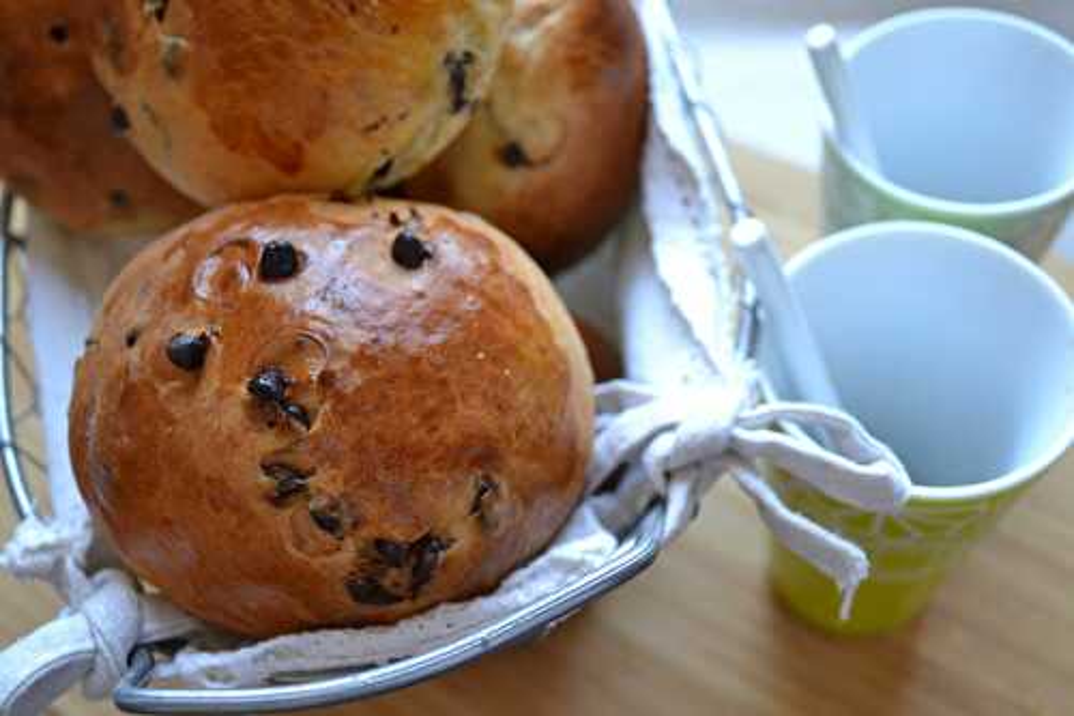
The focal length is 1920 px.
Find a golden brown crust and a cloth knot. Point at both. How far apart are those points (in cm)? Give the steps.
Golden brown crust: at (372, 398), depth ≈ 34.7 cm
Cloth knot: at (733, 446), depth ≈ 37.1 cm
Offset in the image plane ≈ 6.8 cm
Depth offset = 37.1 - 34.7 = 2.4 cm
Distance = √(offset in the image plane² + depth offset²) = √(6.8² + 2.4²) = 7.2 cm
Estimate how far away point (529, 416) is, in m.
0.36
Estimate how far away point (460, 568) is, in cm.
35.5
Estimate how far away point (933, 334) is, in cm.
42.7
